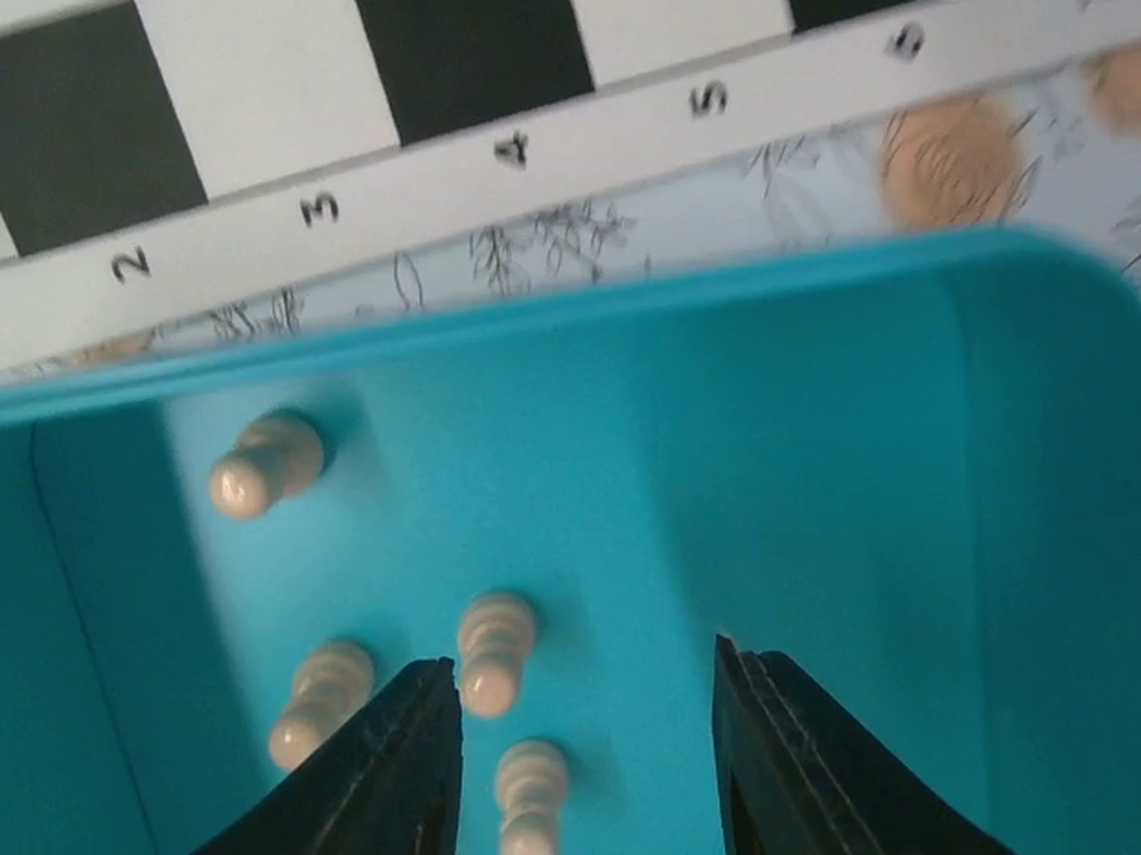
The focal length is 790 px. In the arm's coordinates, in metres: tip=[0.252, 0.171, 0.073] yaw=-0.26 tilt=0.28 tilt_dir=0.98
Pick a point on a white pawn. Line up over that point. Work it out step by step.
White pawn: pixel (334, 681)
Spot straight below the gripper: (578, 531)
Gap right in the image ≈ -0.049 m
Gap up in the image ≈ -0.025 m
Image right, in the arm's axes = (cos(yaw), sin(yaw)) = (cos(-0.26), sin(-0.26)) = (0.966, -0.257)
Image up, in the arm's axes = (-sin(yaw), cos(yaw)) = (0.257, 0.966)
Move = gap right × image right + gap up × image up = -0.049 × (0.966, -0.257) + (-0.025) × (0.257, 0.966) = (-0.054, -0.012) m
New position = tip + move = (0.252, 0.171) + (-0.054, -0.012) = (0.198, 0.159) m
Length of the move = √((-0.054)² + (-0.012)²) = 0.055 m
Lined up before moving (within 0.02 m)? 0.055 ≥ 0.02, so no
